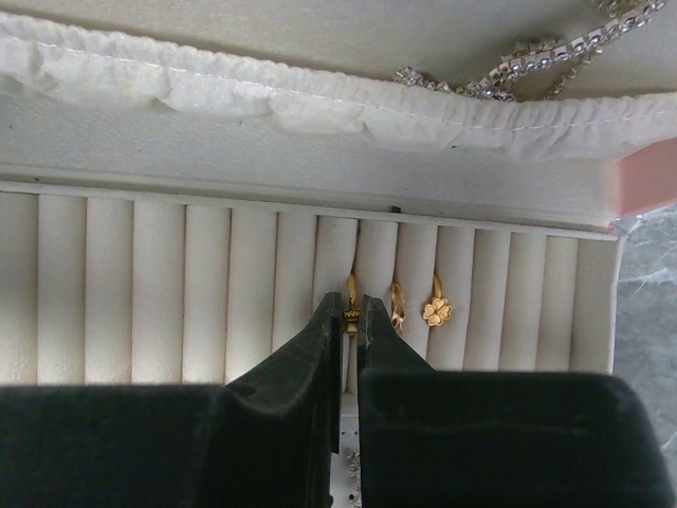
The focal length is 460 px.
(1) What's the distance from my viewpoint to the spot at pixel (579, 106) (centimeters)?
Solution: 9 centimeters
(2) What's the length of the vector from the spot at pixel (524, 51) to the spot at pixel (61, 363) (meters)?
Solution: 0.15 meters
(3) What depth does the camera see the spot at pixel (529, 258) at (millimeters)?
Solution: 157 millimeters
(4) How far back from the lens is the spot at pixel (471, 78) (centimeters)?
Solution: 10 centimeters
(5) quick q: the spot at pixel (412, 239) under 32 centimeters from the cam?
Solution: yes
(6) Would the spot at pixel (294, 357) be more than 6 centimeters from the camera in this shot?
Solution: yes
